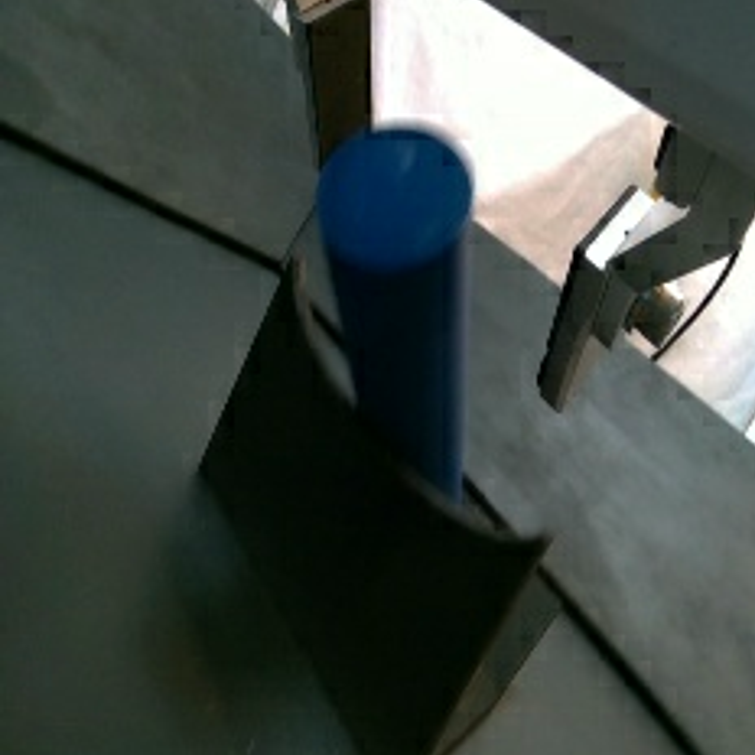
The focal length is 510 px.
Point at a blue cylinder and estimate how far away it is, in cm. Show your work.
Position in the image: (395, 206)
Endpoints: (339, 311), (463, 314)
Size in the image = sqrt((463 - 339)**2 + (314 - 311)**2) = 124 px
True size ~ 3.3 cm
Depth = focal length * true size / size in the image = 510 * 3.3 / 124 = 13.6 cm
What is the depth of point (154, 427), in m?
0.204
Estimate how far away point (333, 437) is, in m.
0.172
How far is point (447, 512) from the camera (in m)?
0.148
